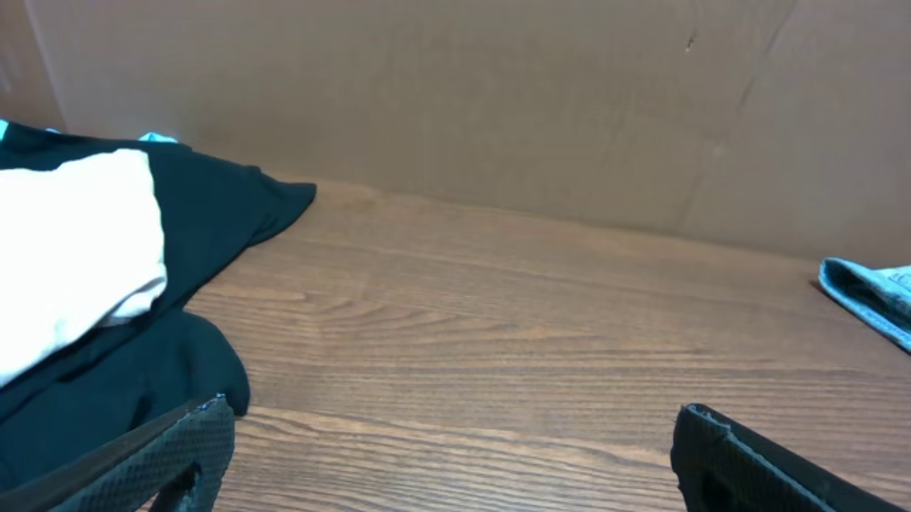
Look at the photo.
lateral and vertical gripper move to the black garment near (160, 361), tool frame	18.6 cm left and 11.3 cm down
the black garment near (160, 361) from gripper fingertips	26.9 cm
